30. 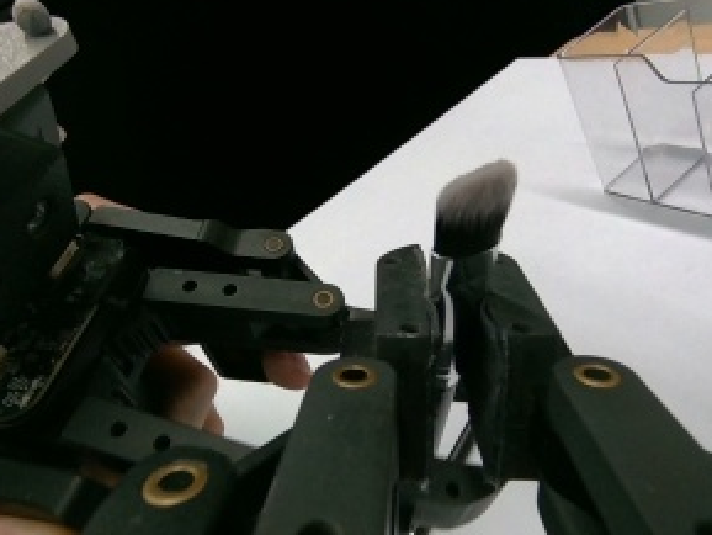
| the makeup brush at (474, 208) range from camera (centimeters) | 8.6 |
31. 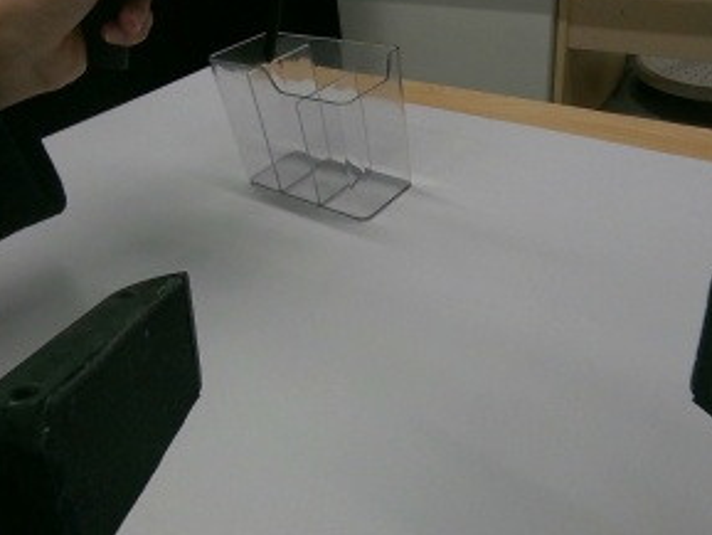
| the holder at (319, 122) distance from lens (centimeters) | 33.5 |
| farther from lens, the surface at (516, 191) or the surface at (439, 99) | surface at (439, 99) |
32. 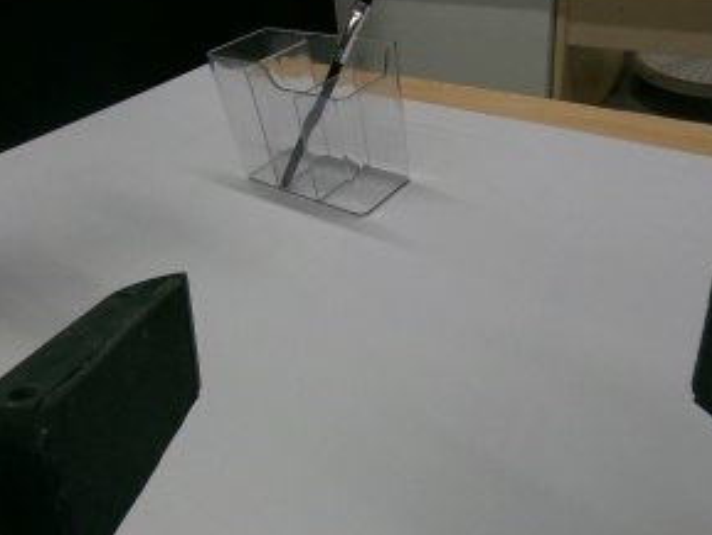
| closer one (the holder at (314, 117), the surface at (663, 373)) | surface at (663, 373) |
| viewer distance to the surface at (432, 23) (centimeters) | 157.4 |
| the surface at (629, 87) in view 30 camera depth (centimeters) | 26.9 |
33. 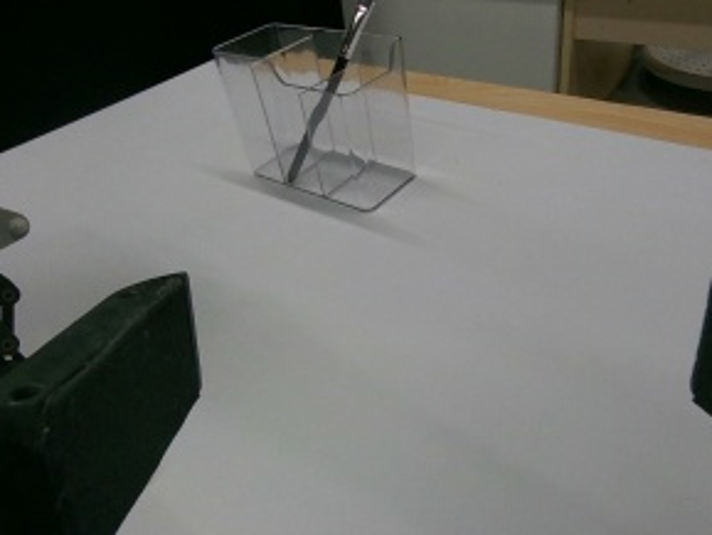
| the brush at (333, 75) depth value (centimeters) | 36.3 |
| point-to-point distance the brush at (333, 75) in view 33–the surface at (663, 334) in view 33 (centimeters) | 25.8 |
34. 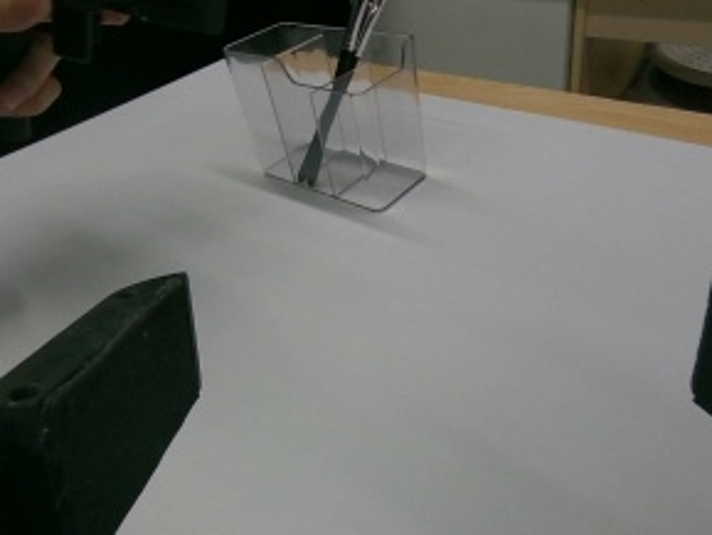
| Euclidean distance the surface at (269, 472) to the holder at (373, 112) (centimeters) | 20.9 |
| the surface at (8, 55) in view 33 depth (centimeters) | 101.3 |
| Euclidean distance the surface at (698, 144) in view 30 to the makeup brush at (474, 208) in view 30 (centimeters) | 23.3 |
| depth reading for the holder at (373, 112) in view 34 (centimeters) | 32.4 |
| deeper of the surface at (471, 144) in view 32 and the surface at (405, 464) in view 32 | surface at (471, 144) in view 32 |
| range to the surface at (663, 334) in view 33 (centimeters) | 24.8 |
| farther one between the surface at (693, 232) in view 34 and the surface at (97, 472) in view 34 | surface at (693, 232) in view 34 |
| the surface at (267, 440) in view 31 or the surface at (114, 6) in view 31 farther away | surface at (114, 6) in view 31 |
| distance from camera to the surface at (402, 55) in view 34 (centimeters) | 32.8 |
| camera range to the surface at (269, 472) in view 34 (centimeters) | 23.0 |
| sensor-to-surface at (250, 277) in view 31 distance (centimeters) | 34.0 |
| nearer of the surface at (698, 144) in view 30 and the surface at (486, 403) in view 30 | surface at (486, 403) in view 30 |
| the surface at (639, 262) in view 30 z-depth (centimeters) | 28.5 |
